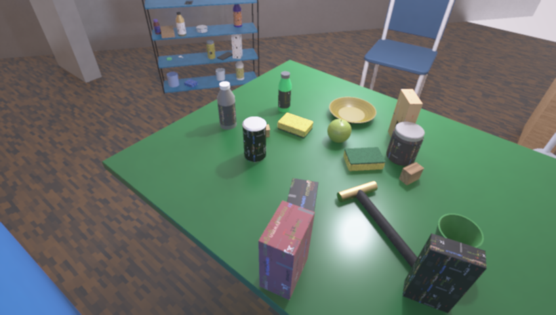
[INFO] farther of the box near [284, 249] and the spot at pixel [235, 112]: spot at pixel [235, 112]
[INFO] the can near [254, 139]–the bottle near [226, 107] distance (m): 0.19
[INFO] farther one between the spot at pixel [425, 20] and the can near [254, 139]: spot at pixel [425, 20]
[INFO] the box near [284, 249]–the spot at pixel [402, 63] distance (m): 2.01
[INFO] Euclidean the spot at pixel [402, 134]–the spot at pixel [522, 144] (m): 1.74
[INFO] the spot at pixel [402, 63] depth from viewpoint (m): 2.21
